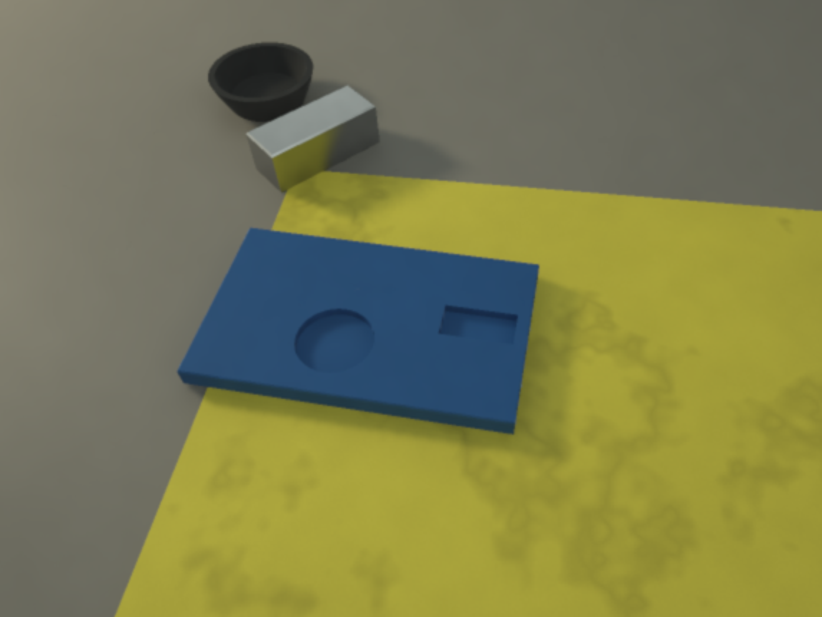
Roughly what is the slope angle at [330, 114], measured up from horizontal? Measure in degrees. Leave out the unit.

0

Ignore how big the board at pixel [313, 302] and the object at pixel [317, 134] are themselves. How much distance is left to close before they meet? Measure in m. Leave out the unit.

0.032

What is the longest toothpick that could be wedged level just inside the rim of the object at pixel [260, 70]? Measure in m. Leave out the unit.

0.047

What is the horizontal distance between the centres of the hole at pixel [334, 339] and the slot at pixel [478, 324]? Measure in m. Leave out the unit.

0.056

